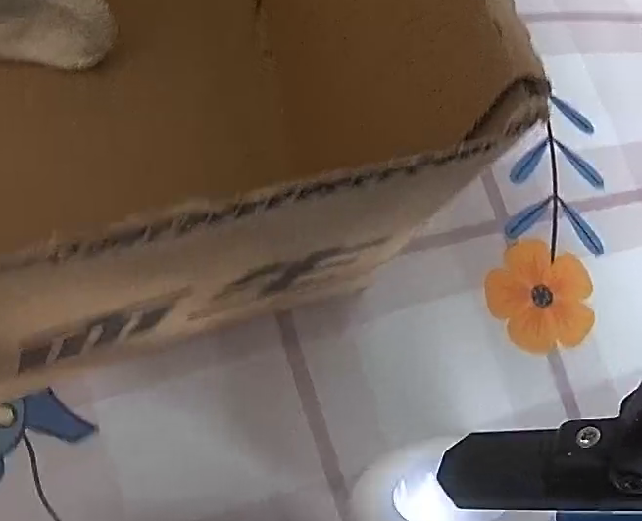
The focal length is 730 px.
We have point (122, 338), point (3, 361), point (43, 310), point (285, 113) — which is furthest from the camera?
point (285, 113)

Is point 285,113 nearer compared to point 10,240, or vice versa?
point 10,240

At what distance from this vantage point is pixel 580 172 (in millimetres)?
229

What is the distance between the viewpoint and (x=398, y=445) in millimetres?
192

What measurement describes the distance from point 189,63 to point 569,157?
123mm

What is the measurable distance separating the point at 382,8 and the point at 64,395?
0.400ft

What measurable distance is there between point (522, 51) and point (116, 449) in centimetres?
13.7

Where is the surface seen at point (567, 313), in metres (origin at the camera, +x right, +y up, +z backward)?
(0.073, -0.015, -0.212)

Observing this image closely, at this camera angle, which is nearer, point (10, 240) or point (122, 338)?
point (122, 338)

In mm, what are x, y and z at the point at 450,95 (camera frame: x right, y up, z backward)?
(21, 28, -121)

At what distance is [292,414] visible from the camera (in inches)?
7.50

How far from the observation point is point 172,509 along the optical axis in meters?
0.18

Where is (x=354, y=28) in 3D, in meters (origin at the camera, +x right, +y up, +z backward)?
(0.006, 0.051, -0.156)

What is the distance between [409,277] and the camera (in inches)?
8.18

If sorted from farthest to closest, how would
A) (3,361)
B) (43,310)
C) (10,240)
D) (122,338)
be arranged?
(10,240)
(122,338)
(3,361)
(43,310)

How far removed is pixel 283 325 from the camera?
19.8 centimetres

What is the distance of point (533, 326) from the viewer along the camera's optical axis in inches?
8.19

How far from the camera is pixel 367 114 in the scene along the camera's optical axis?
0.521 feet

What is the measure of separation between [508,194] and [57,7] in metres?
0.14

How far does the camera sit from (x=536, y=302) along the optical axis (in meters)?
0.21

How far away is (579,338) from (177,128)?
13.2 cm

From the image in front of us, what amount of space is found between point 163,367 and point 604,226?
0.463ft

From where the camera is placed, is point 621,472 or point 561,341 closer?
point 621,472
